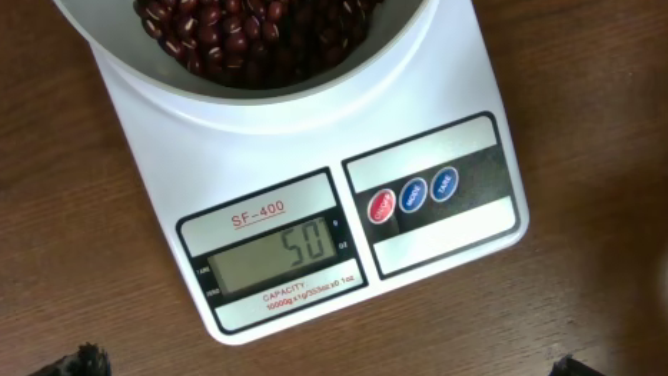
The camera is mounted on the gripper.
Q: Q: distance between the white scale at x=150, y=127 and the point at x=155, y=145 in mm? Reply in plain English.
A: I'd say 7 millimeters.
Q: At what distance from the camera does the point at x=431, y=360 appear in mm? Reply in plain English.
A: Looks like 223 millimeters.
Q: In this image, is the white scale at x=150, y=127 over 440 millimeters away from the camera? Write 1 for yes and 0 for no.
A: 0
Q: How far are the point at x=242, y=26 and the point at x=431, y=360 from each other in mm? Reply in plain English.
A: Estimated: 172 millimeters.
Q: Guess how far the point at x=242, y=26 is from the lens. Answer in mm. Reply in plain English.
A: 166 millimeters or so.
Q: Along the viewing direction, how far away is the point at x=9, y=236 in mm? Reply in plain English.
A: Roughly 211 millimeters from the viewpoint.
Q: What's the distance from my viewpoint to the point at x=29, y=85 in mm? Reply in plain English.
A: 210 millimeters.
